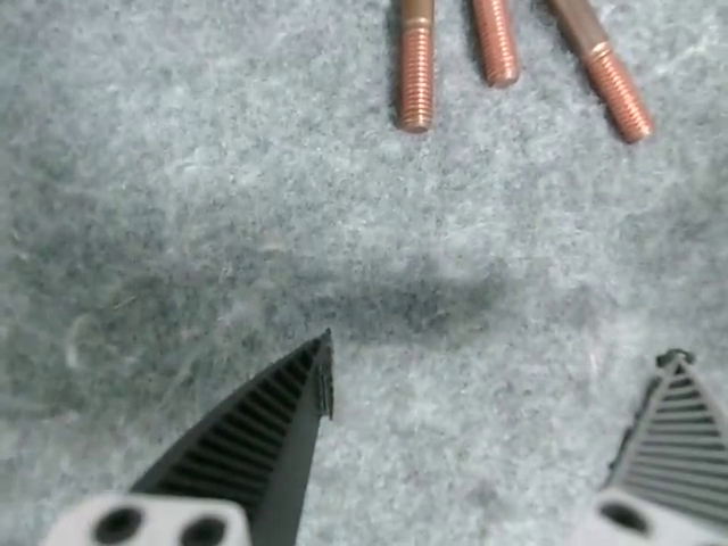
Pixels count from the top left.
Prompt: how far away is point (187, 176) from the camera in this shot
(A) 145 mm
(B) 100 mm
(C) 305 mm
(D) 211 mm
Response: A

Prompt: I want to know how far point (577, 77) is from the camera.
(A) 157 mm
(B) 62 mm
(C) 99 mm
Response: A

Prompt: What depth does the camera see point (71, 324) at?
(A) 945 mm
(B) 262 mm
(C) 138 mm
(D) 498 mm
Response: C

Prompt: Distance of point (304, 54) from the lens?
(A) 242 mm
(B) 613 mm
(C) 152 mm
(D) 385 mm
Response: C

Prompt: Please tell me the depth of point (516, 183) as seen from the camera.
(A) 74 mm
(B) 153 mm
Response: B

